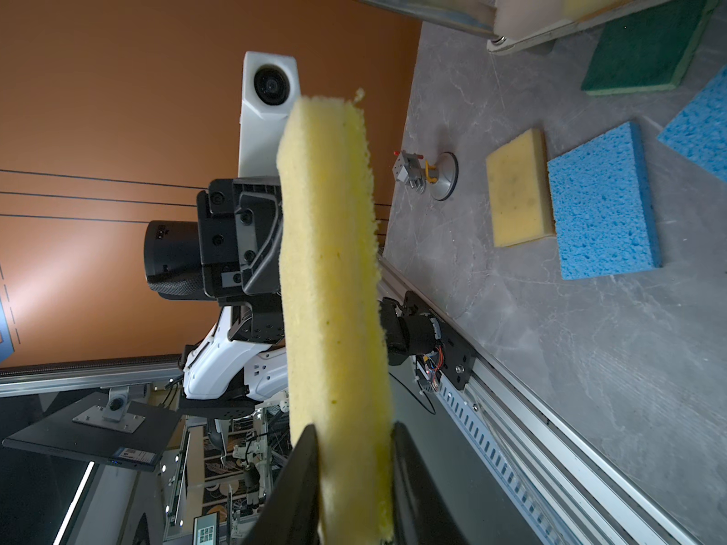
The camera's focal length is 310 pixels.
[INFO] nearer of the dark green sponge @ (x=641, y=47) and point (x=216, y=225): point (x=216, y=225)
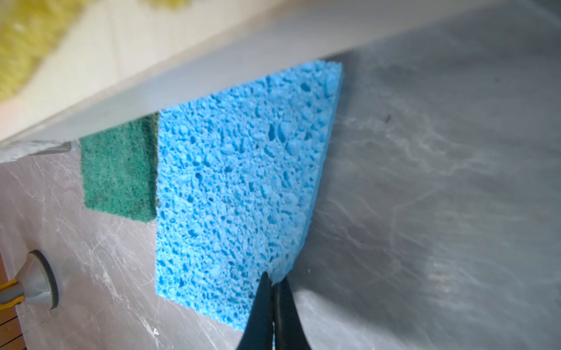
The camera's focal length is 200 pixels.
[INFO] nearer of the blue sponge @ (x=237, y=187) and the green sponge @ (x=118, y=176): the blue sponge
